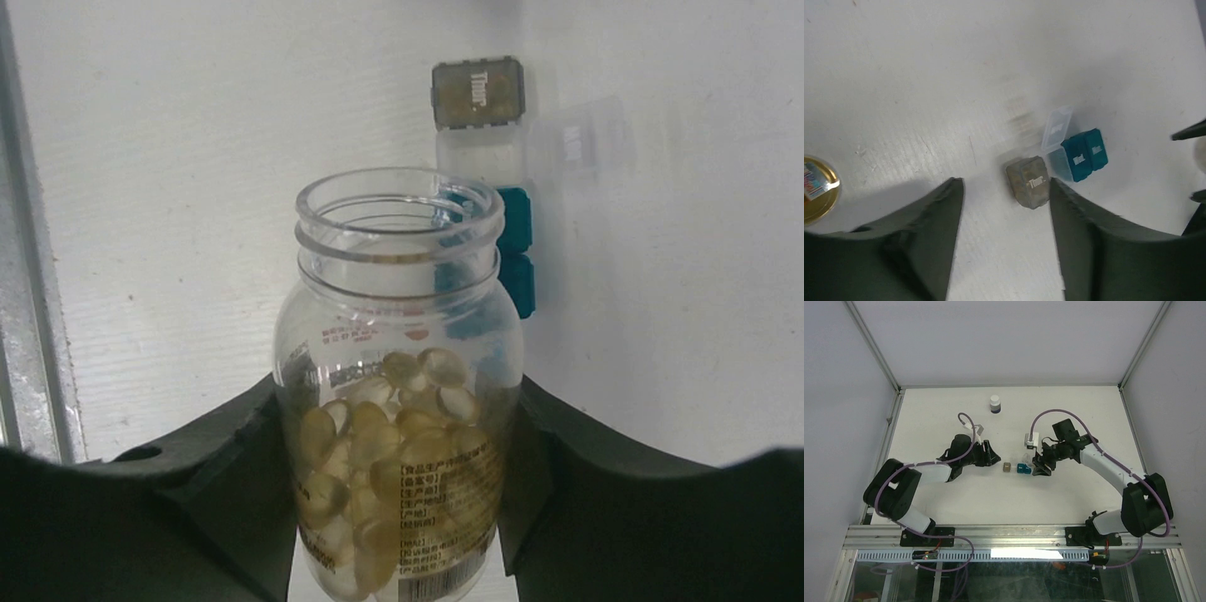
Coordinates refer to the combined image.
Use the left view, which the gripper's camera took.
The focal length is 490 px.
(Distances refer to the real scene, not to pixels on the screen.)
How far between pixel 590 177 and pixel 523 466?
17.4 cm

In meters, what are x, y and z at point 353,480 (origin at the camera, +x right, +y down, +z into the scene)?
(-0.010, 0.035, 0.096)

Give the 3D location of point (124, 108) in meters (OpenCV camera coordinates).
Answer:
(-0.144, -0.101, 0.250)

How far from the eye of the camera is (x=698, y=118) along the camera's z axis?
0.23m

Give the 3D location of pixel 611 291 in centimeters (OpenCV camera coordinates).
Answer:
(9.9, -0.6, 23.2)

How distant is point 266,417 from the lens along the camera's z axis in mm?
96

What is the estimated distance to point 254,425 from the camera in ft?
0.29

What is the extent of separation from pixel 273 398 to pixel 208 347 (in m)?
0.16

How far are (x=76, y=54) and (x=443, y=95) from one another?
0.19m

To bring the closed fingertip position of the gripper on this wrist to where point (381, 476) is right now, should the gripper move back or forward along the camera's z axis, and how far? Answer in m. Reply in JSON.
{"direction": "back", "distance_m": 0.055}

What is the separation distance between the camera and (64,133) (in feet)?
0.83

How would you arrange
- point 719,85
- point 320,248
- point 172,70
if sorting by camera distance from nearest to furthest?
point 320,248 < point 719,85 < point 172,70

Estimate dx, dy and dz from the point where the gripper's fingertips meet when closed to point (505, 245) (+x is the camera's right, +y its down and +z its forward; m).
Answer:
(0.046, -0.044, 0.065)

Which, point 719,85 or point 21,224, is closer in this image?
point 719,85

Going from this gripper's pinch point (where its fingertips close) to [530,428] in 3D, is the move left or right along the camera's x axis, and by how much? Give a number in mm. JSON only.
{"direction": "right", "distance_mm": 26}

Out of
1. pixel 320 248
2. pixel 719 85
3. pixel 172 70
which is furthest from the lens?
pixel 172 70

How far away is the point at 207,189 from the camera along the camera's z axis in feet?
0.81

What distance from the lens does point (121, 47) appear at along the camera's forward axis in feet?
0.82

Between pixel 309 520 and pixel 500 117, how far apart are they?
17.9cm

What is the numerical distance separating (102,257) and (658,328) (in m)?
0.28

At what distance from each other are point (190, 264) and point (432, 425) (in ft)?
0.65

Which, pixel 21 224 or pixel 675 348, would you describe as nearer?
pixel 675 348

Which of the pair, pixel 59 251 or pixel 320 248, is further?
pixel 59 251

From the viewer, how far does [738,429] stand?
22.9 centimetres

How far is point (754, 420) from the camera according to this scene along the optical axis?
0.23 meters

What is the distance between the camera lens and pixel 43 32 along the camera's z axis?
0.25 metres

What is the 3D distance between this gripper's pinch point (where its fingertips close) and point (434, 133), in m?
0.13
